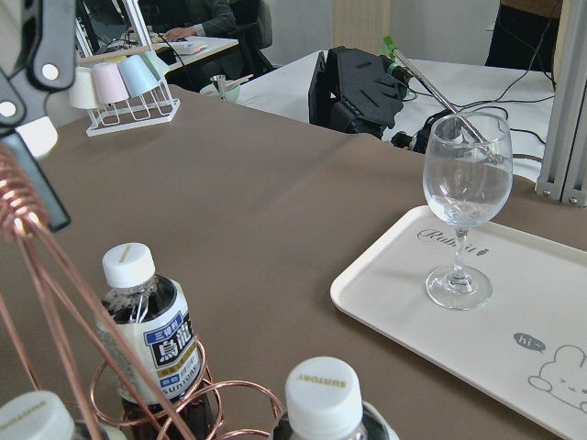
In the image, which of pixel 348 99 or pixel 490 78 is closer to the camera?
pixel 348 99

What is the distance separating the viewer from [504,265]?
493mm

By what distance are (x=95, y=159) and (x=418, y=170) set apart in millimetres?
713

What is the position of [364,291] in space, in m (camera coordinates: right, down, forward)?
(0.082, 0.086, 0.500)

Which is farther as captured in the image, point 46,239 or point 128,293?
point 128,293

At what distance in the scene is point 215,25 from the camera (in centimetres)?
247.4

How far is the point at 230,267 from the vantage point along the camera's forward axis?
1.903ft

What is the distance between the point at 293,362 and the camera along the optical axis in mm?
440

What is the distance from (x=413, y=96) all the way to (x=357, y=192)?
2.130 ft

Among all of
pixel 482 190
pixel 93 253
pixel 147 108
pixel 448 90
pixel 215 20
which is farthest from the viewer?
pixel 215 20

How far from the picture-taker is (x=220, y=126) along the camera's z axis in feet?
3.27

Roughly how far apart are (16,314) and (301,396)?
0.57 metres

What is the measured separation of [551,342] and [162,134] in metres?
0.90

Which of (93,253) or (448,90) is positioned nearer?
(93,253)

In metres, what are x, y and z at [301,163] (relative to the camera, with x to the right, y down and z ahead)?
(0.012, -0.101, 0.781)

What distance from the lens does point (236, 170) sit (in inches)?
31.63

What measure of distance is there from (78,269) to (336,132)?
20.79 inches

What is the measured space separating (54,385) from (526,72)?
1.32 metres

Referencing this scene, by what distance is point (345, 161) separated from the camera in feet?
2.48

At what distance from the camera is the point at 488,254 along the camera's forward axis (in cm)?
51.3

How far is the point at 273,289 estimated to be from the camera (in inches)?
20.90

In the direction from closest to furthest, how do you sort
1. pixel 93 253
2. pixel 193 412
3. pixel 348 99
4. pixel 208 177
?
pixel 193 412 < pixel 93 253 < pixel 208 177 < pixel 348 99

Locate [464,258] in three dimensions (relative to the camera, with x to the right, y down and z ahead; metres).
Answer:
(0.206, 0.049, 0.513)
